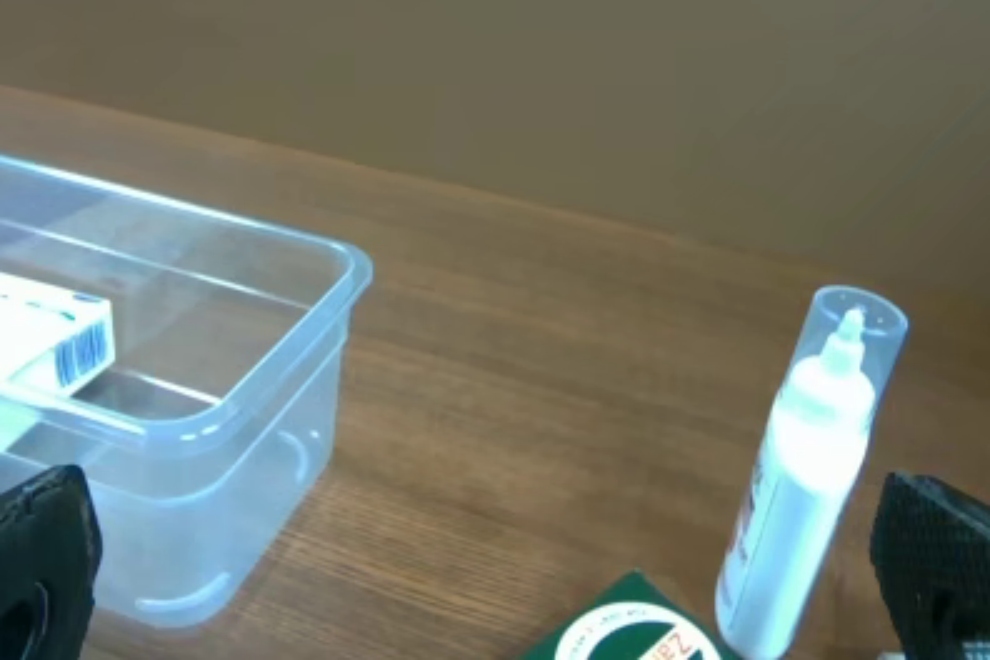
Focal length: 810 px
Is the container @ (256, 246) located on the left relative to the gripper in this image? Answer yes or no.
Yes.
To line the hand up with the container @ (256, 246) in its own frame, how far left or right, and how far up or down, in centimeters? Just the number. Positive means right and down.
[-10.8, 8.4]
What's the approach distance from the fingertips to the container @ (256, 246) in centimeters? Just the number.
23.3
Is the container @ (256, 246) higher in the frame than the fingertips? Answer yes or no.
Yes.
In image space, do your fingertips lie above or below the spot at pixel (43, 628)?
Above.
